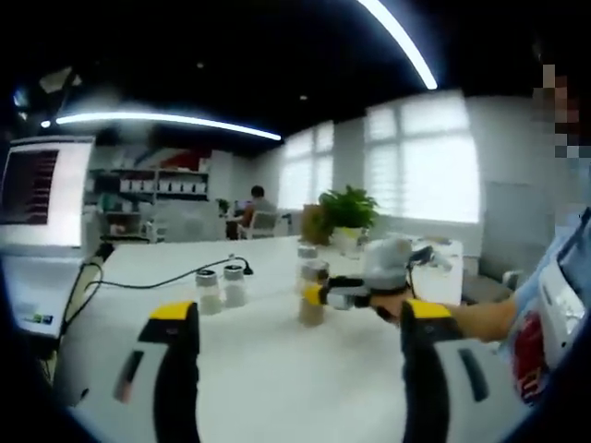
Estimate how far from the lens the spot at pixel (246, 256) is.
Approximately 2.8 feet.

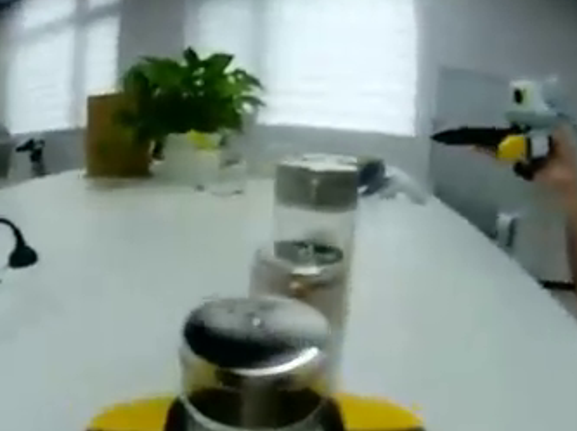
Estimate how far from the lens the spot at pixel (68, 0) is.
Approximately 8.7 feet.

